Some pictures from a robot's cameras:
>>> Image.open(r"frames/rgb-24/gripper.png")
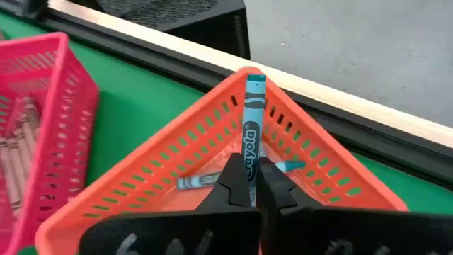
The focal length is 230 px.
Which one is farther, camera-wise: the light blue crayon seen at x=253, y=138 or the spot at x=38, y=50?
the spot at x=38, y=50

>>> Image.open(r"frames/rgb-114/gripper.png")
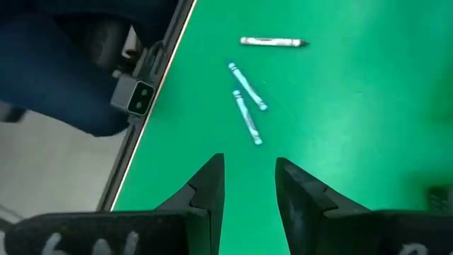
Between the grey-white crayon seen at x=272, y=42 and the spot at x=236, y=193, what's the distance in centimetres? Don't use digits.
twenty-one centimetres

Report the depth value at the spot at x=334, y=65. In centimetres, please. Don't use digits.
thirty centimetres

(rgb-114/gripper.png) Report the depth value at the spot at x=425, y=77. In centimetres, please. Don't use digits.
twenty-nine centimetres

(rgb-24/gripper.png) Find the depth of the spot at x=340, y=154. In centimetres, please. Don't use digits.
eleven centimetres

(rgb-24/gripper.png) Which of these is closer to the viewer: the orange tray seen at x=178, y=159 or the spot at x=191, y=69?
the orange tray seen at x=178, y=159

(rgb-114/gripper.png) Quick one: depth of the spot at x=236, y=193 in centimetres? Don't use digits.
thirty-one centimetres

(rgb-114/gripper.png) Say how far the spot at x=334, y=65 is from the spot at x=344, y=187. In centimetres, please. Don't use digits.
sixteen centimetres

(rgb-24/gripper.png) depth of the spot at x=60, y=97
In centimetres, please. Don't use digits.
sixteen centimetres

